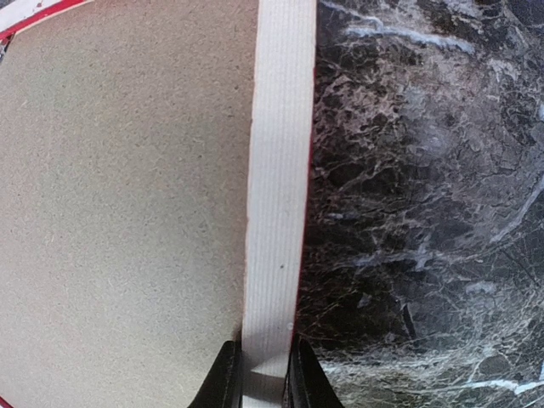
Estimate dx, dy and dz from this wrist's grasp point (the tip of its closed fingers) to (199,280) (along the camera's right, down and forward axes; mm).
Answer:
(-24, -24, 10)

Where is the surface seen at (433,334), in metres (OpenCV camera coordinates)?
(0.066, 0.051, 0.093)

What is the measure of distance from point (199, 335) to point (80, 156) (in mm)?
88

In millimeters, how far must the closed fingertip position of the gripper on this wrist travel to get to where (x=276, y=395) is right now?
17

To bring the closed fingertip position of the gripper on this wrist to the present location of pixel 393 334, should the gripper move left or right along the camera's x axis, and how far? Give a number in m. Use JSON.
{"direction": "right", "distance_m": 0.049}

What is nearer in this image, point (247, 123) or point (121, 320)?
point (247, 123)

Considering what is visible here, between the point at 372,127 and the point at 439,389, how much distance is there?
0.117 m

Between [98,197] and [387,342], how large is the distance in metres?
0.128

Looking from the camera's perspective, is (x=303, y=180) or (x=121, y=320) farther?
(x=121, y=320)

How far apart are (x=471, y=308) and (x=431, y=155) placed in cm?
6.3

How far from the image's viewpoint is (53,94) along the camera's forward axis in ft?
0.332

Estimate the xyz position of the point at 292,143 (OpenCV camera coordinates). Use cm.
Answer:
(0.9, -1.9, 8.8)

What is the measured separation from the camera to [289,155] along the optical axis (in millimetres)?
88

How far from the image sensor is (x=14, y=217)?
0.375 ft

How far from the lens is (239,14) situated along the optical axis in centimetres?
8.7

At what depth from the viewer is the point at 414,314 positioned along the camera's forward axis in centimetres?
9.3

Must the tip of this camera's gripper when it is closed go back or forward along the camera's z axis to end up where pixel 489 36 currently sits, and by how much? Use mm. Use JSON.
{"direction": "back", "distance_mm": 22}

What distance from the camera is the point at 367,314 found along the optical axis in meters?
0.097

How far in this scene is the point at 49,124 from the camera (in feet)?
0.340

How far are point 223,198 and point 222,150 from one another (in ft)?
0.054

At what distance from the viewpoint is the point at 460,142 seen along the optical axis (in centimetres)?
8.1

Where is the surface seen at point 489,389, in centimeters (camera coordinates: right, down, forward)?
(10.9, 8.9, 9.1)

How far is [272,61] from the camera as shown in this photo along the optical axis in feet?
0.283

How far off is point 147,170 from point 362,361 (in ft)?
0.365
